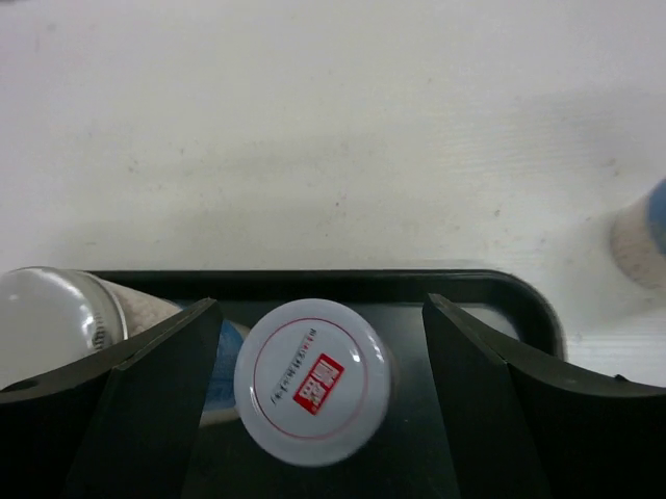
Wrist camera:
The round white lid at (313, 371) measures 6.0 cm across.
